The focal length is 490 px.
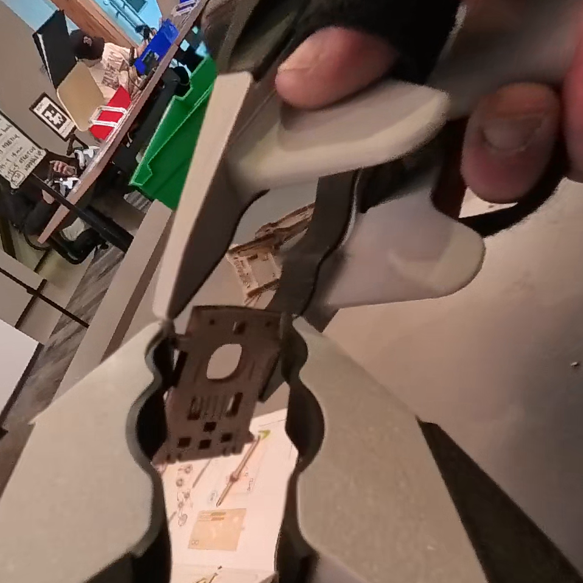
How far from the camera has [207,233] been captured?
0.409ft

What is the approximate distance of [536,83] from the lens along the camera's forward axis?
0.471ft

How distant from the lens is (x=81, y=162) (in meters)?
2.903

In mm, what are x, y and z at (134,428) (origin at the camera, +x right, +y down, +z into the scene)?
(-30, 26, 86)

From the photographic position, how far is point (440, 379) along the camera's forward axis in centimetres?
21.5

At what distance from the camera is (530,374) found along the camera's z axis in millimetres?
190

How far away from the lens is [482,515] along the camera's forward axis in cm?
7.5

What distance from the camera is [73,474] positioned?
0.073 metres

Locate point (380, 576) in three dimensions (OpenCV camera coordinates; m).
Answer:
(0.012, 0.039, 0.063)

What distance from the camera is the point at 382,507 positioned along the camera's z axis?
0.074 meters

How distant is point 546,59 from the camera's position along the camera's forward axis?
14.2cm
